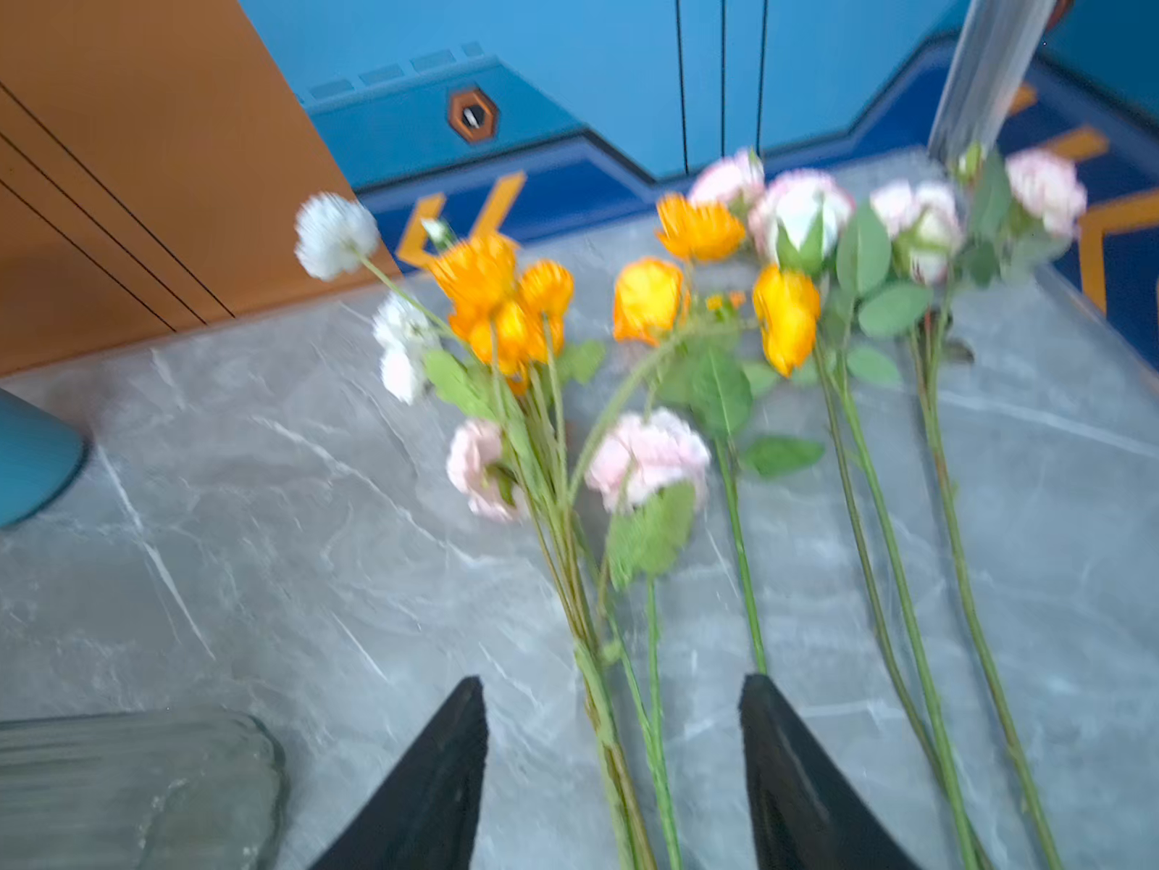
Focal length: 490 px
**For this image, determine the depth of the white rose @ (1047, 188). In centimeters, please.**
about 33.5 centimeters

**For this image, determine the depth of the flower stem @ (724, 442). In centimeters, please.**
about 31.9 centimeters

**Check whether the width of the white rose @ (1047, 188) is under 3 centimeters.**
no

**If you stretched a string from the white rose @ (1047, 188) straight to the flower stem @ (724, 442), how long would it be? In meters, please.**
about 0.279 meters

